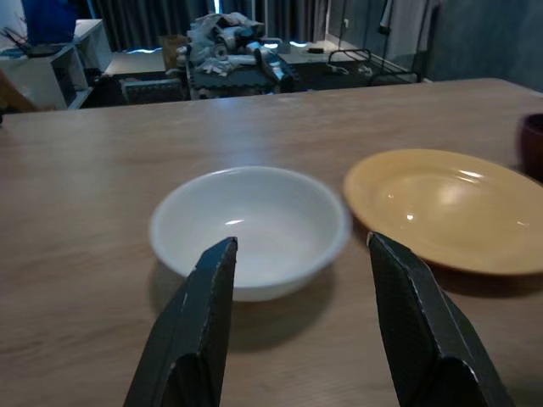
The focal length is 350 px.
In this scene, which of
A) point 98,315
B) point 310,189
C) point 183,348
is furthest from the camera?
point 310,189

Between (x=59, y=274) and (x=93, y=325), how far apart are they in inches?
2.65

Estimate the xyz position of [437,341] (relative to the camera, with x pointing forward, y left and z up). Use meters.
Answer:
(0.067, -0.031, -0.027)

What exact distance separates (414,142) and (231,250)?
0.44m

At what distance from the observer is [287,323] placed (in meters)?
0.24

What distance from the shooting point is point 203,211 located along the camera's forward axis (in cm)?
29.5

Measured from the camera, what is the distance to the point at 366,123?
541mm

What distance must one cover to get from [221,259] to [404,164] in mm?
349

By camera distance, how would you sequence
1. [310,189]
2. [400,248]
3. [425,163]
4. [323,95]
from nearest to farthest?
[400,248] → [310,189] → [425,163] → [323,95]

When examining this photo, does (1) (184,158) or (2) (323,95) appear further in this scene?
(2) (323,95)

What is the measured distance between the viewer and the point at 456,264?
262mm

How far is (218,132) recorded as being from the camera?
0.51 meters

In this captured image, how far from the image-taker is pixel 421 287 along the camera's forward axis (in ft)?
0.26

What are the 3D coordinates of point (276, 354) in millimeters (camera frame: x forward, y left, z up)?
(221, 0, -96)

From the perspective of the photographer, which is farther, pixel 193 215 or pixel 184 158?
pixel 184 158

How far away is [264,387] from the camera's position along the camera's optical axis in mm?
204

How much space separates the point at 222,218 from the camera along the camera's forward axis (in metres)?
0.30

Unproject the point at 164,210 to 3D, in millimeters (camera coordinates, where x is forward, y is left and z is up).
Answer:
(272, 87, -6)

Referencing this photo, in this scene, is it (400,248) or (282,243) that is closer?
(400,248)

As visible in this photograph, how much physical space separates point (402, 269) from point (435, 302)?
1.2 centimetres

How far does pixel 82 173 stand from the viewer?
41.3 cm

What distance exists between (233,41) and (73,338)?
1.75 meters

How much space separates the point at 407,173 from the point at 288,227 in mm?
169
